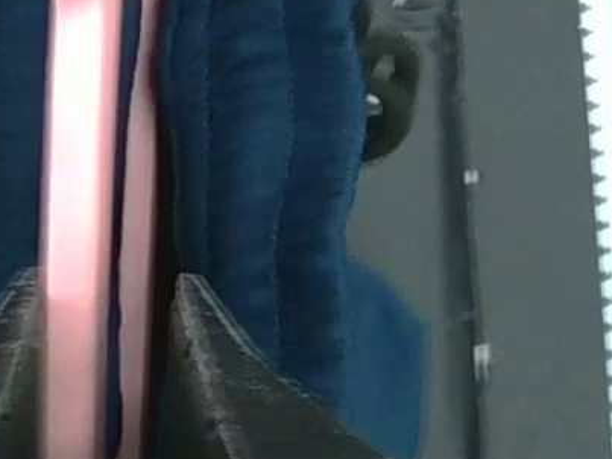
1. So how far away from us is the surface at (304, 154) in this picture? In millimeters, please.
About 160mm from the camera.
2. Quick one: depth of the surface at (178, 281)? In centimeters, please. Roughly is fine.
14cm from the camera.
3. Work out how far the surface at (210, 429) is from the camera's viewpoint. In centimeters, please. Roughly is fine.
Maybe 9cm.
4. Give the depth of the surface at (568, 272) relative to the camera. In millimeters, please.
456mm or so.
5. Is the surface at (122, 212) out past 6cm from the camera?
yes
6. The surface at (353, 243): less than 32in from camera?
yes
